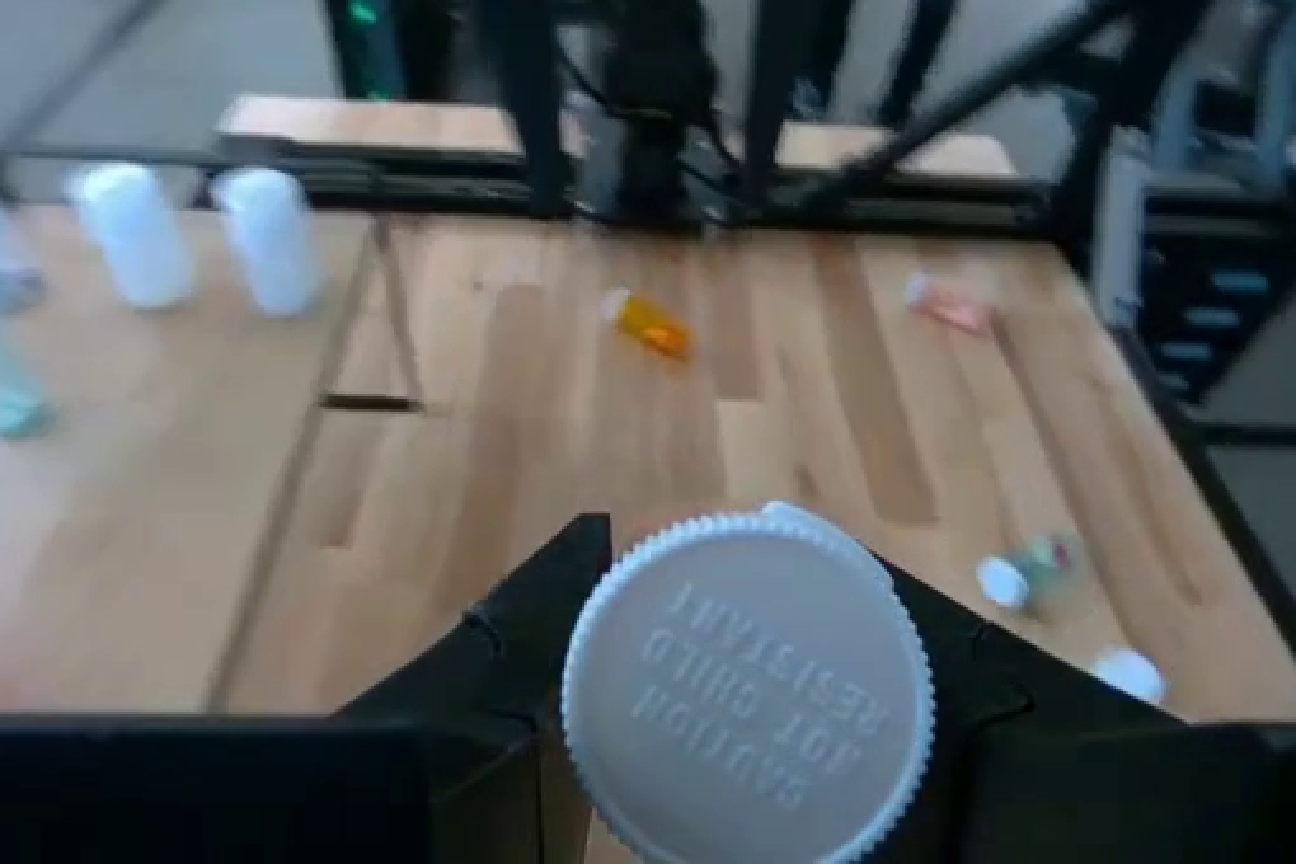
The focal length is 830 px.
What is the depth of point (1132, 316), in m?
0.651
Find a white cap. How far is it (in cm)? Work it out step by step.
Pixel: (745, 672)
Edges: (562, 687), (931, 687)
Span in pixels = 931 - 562 = 369 px
Real span: about 2.9 cm
Depth = focal length * real span / span in pixels = 830 * 2.9 / 369 = 6.5 cm
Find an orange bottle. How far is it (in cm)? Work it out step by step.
Pixel: (634, 313)
Edges: (604, 298), (689, 345)
Span in pixels = sqrt((689 - 604)^2 + (345 - 298)^2) = 97 px
Real span: about 7.1 cm
Depth = focal length * real span / span in pixels = 830 * 7.1 / 97 = 60.8 cm
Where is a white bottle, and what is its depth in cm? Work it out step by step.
Pixel: (125, 212)
Edges: (102, 167), (171, 306)
Span in pixels = sqrt((171 - 102)^2 + (306 - 167)^2) = 155 px
Real span: about 6.6 cm
Depth = focal length * real span / span in pixels = 830 * 6.6 / 155 = 35.3 cm
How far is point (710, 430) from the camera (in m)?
0.552
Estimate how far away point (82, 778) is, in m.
0.034
